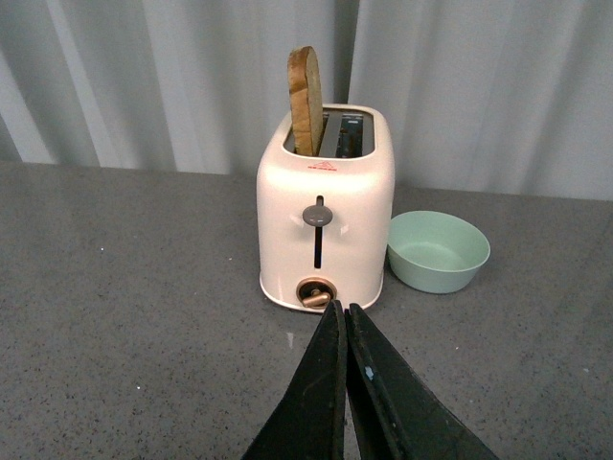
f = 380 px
- the point at [162, 234] depth (from camera): 21.0 in
- camera proximity the point at [528, 262] vs the point at [116, 402]: The point at [116, 402]
- depth at the point at [416, 315]: 16.1 in
- sensor-to-point at [248, 367] distance: 13.8 in
